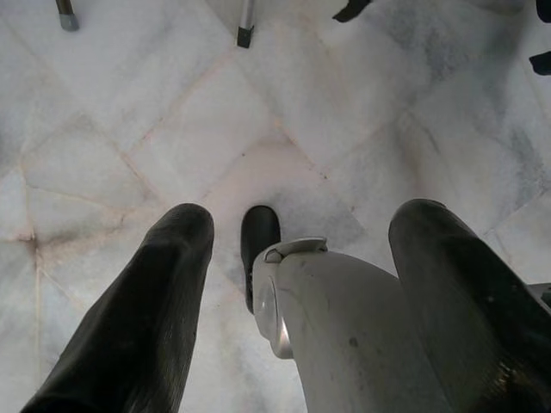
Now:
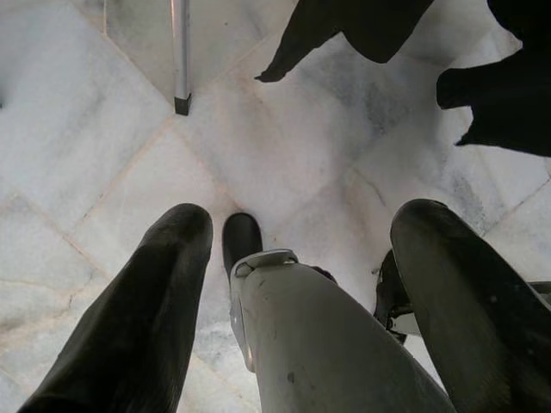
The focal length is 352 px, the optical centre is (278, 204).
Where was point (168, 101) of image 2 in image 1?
[231, 34]
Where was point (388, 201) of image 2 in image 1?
[442, 149]
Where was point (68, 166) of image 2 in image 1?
[132, 89]
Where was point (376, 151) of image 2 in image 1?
[433, 97]
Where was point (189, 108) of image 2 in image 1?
[251, 41]
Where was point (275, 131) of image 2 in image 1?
[333, 69]
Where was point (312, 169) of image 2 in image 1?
[367, 110]
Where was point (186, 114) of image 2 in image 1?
[247, 46]
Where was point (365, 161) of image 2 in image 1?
[421, 106]
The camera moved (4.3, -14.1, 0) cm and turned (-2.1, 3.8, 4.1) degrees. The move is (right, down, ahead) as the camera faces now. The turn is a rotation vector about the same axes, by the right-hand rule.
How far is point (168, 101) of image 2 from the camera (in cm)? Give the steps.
Same point in image 1: (231, 34)
Lens distortion: small
With the camera's turn undone = (231, 34) rotated by (2.1, -3.8, -4.1) degrees = (193, 20)
Disparity in y = 20 - 101 = -81 px
Pixels from centre = 20 - 204 = -184 px
Depth = (focal length * move down - pixels from centre * move ahead) / disparity = (352 * (-14.1) - (-184) * 0) / (-81) = (-4963.2 - 0) / (-81) = -4963.2 / (-81) = 61.3 cm
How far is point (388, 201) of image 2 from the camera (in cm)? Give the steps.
Same point in image 1: (442, 149)
Lens distortion: small
With the camera's turn undone = (442, 149) rotated by (2.1, -3.8, -4.1) degrees = (411, 127)
Disparity in y = 127 - 201 = -74 px
Pixels from centre = 127 - 204 = -77 px
Depth = (focal length * move down - pixels from centre * move ahead) / disparity = (352 * (-14.1) - (-77) * 0) / (-74) = (-4963.2 - 0) / (-74) = -4963.2 / (-74) = 67.1 cm
